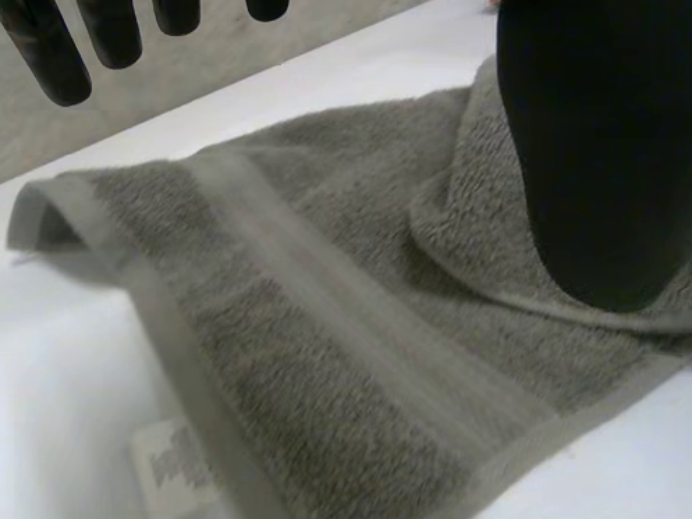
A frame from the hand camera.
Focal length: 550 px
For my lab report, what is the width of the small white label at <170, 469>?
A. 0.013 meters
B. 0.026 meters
B. 0.026 meters

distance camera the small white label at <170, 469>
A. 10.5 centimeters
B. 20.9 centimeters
B. 20.9 centimeters

